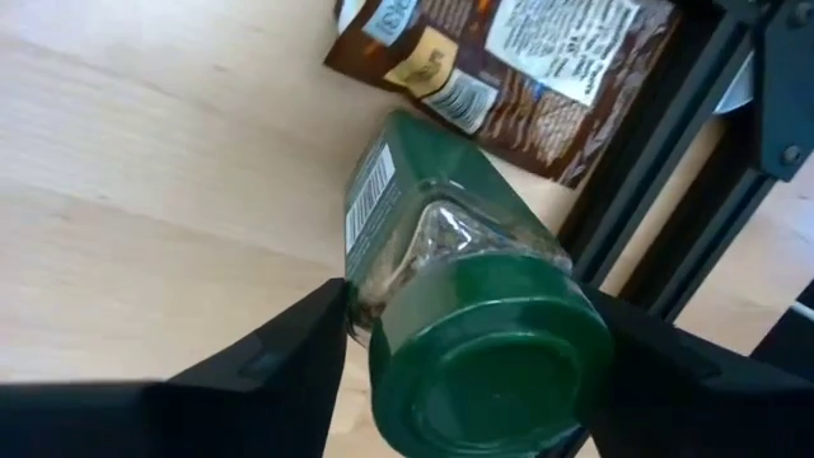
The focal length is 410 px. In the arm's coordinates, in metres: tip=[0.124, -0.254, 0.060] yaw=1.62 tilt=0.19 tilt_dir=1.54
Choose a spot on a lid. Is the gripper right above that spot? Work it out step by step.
Lid: at (490, 369)
Spot straight below the gripper: (446, 298)
Error right in the image ~ -0.004 m
Error up in the image ~ 0.011 m, ignoring height (the point only appears below the landing spot because of the viewpoint)
Image right, in the arm's axes = (cos(yaw), sin(yaw)) = (cos(1.62), sin(1.62)) = (-0.049, 0.999)
Image up, in the arm's axes = (-sin(yaw), cos(yaw)) = (-0.999, -0.049)
Move = error right * image right + error up * image up = -0.004 * (-0.049, 0.999) + 0.011 * (-0.999, -0.049) = (-0.011, -0.005) m
Goal = tip + move = (0.124, -0.254) + (-0.011, -0.005) = (0.113, -0.259) m
Length of the move = sqrt((-0.011)**2 + (-0.005)**2) = 0.012 m
Lined up (within 0.02 m)? 0.012 < 0.02, so yes
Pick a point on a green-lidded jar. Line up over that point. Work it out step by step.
Green-lidded jar: at (433, 255)
Spot straight below the gripper: (446, 298)
Error right in the image ~ -0.009 m
Error up in the image ~ 0.022 m
Image right, in the arm's axes = (cos(yaw), sin(yaw)) = (cos(1.62), sin(1.62)) = (-0.049, 0.999)
Image up, in the arm's axes = (-sin(yaw), cos(yaw)) = (-0.999, -0.049)
Move = error right * image right + error up * image up = -0.009 * (-0.049, 0.999) + 0.022 * (-0.999, -0.049) = (-0.022, -0.010) m
Goal = tip + move = (0.124, -0.254) + (-0.022, -0.010) = (0.102, -0.264) m
Length of the move = sqrt((-0.022)**2 + (-0.010)**2) = 0.024 m
Lined up already (within 0.02 m)? 0.024 >= 0.02, so no
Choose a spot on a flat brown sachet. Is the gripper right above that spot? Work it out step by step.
Flat brown sachet: at (547, 64)
Spot straight below the gripper: (446, 298)
Error right in the image ~ 0.055 m
Error up in the image ~ 0.059 m
Image right, in the arm's axes = (cos(yaw), sin(yaw)) = (cos(1.62), sin(1.62)) = (-0.049, 0.999)
Image up, in the arm's axes = (-sin(yaw), cos(yaw)) = (-0.999, -0.049)
Move = error right * image right + error up * image up = 0.055 * (-0.049, 0.999) + 0.059 * (-0.999, -0.049) = (-0.062, 0.052) m
Goal = tip + move = (0.124, -0.254) + (-0.062, 0.052) = (0.062, -0.202) m
Length of the move = sqrt((-0.062)**2 + 0.052**2) = 0.081 m
Lined up (within 0.02 m)? 0.081 >= 0.02, so no
